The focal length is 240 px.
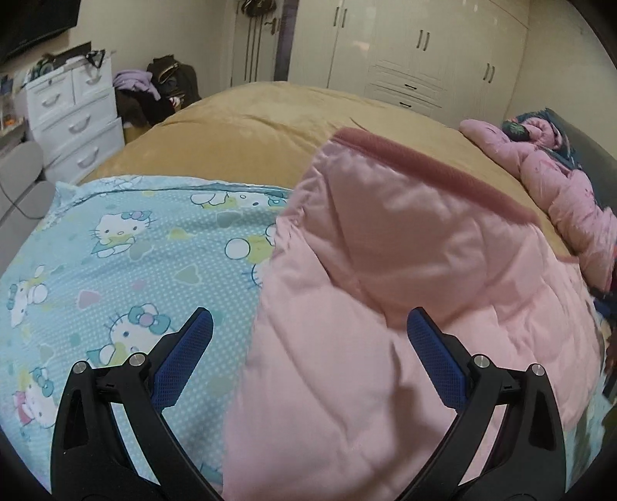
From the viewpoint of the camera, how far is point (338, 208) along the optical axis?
0.442 feet

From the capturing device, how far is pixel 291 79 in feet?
6.35

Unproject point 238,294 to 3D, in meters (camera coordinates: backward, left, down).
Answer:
(-0.234, 0.072, 0.051)

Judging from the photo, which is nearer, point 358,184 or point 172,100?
point 358,184

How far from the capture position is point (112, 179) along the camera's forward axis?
0.31m

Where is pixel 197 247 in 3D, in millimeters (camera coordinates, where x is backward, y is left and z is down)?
(-260, 131, 3)

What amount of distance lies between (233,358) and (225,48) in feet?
10.90

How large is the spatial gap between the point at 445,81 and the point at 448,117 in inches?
16.15

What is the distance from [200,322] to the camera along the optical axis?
9.3 centimetres

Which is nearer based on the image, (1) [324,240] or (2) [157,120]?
(1) [324,240]

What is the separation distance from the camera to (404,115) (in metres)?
1.08

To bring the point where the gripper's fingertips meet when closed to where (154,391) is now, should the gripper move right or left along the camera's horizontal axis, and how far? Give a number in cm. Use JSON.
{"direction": "left", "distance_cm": 4.8}

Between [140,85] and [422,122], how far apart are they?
1.63 metres

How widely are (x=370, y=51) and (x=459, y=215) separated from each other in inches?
95.25

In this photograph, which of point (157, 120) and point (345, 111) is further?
point (157, 120)

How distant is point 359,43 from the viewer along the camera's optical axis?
62.46 inches

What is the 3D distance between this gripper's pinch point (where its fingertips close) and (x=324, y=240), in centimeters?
4.1

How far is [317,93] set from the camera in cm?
105.6

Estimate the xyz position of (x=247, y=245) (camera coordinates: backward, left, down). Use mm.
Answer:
(-279, 73, 0)

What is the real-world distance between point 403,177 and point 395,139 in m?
0.70

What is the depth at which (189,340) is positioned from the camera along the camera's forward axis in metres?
0.08

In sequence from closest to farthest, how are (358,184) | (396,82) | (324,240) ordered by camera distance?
(358,184), (324,240), (396,82)

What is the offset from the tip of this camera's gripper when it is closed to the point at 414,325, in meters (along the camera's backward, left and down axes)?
(0.028, -0.052, 0.004)

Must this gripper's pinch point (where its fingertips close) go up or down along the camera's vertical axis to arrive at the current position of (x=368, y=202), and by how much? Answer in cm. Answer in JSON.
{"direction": "up", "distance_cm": 5.8}

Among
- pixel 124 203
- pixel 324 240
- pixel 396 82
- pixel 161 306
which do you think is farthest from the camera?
pixel 396 82

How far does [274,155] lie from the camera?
452 millimetres

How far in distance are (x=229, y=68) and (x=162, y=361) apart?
10.957 feet
